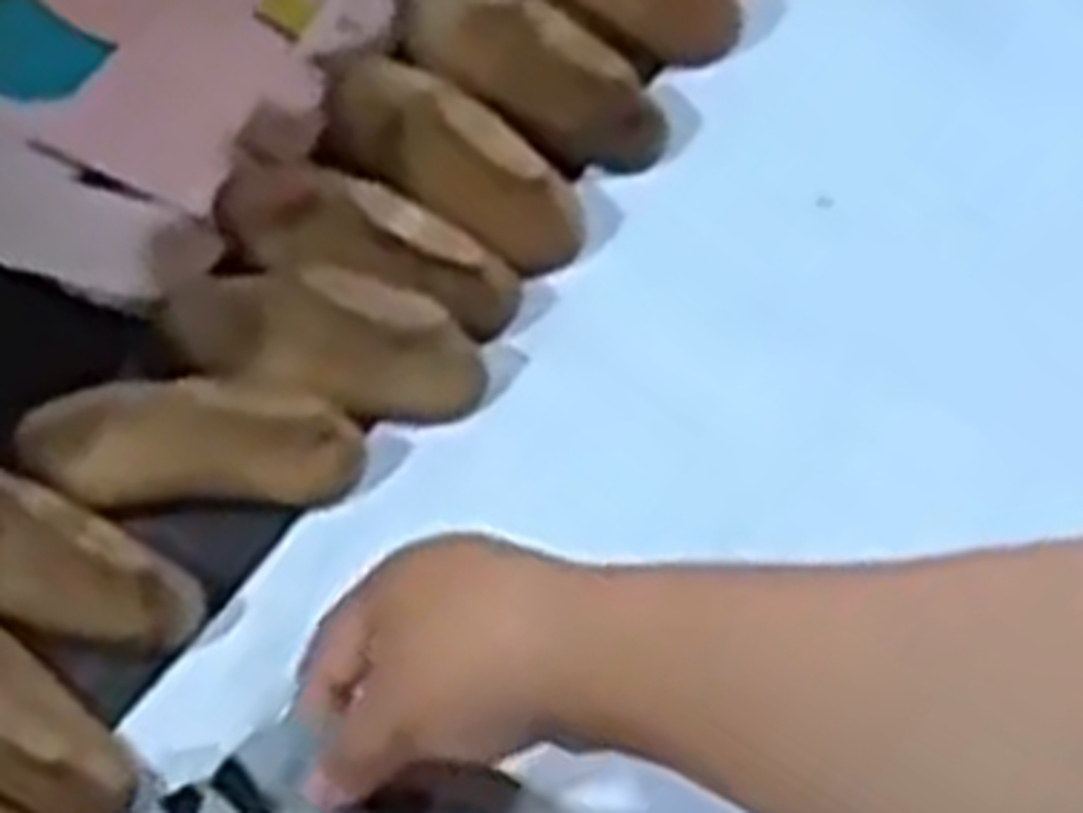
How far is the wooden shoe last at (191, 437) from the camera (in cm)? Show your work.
Edges: (14, 448), (367, 441)
True span ~ 13.7 cm
Apparent span = sqrt((367 - 14)**2 + (448 - 441)**2) = 353 px
Focal length ~ 2240 px
Distance = focal length * true span / apparent span = 2240 * 13.7 / 353 = 86.9 cm
